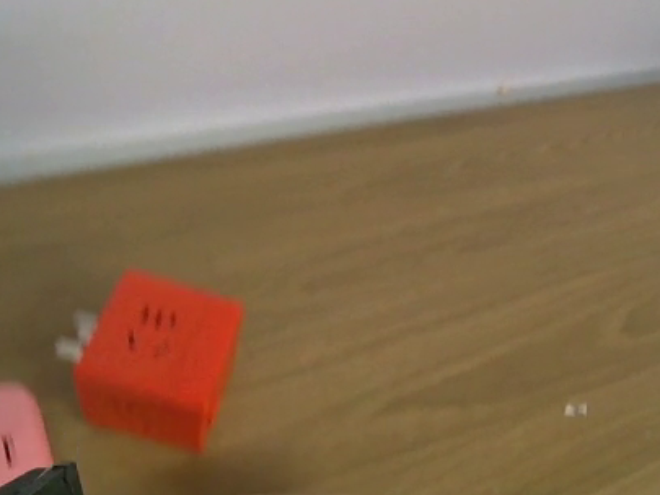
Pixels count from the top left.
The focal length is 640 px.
<question>Who is nearer to the camera, the point at (466, 424) or the point at (654, 137)?</question>
<answer>the point at (466, 424)</answer>
<question>Who is nearer to the camera, the point at (255, 254) or the point at (360, 137)?</question>
<answer>the point at (255, 254)</answer>
<question>Who is nearer to the camera, the point at (365, 78) or the point at (510, 292)?</question>
<answer>the point at (510, 292)</answer>
<question>What depth would a depth sensor at the camera report for the point at (610, 171)?</question>
<answer>53.2 centimeters</answer>
<question>Give the 3D distance separating the point at (510, 292) and the point at (360, 137).</question>
<answer>16.5 centimeters</answer>
